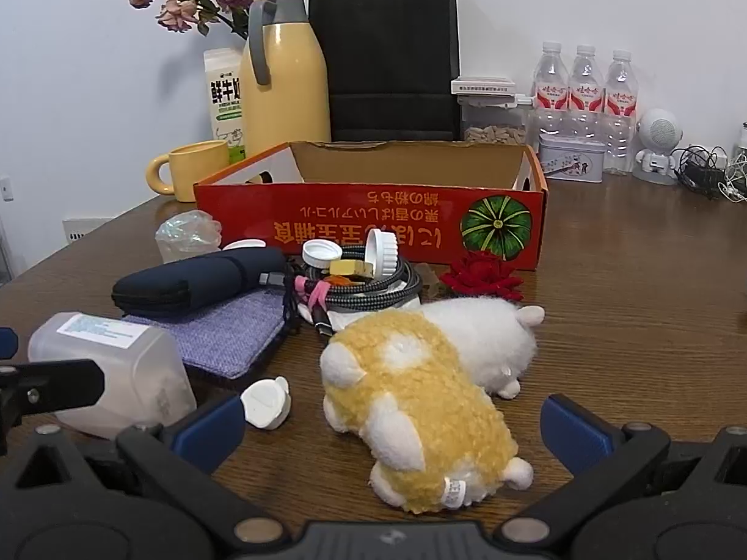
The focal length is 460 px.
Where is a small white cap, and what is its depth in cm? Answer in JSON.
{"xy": [381, 244], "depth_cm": 32.3}
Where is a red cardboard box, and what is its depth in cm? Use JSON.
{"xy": [449, 198], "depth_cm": 35.9}
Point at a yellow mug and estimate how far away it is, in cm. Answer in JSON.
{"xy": [195, 162], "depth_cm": 59.3}
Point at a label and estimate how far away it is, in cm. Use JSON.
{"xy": [86, 327], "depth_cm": 19.1}
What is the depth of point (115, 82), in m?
0.920
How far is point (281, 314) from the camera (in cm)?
29.6
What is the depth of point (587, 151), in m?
0.642
